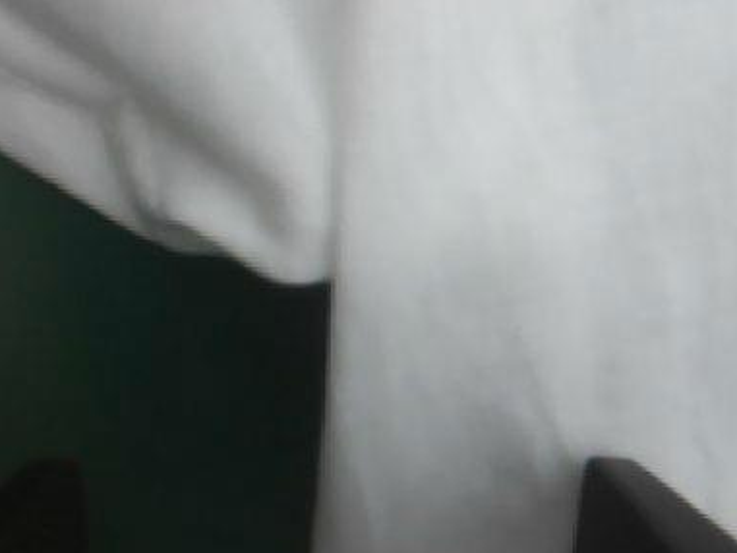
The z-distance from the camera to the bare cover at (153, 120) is 12.3 cm.
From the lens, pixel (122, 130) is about 12.4 cm away.
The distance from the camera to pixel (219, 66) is 11.8 cm.
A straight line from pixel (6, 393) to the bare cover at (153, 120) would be 4.4 cm long.
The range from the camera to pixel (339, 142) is 12.3 cm.
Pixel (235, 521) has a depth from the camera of 13.7 cm.
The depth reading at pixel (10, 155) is 12.5 cm.
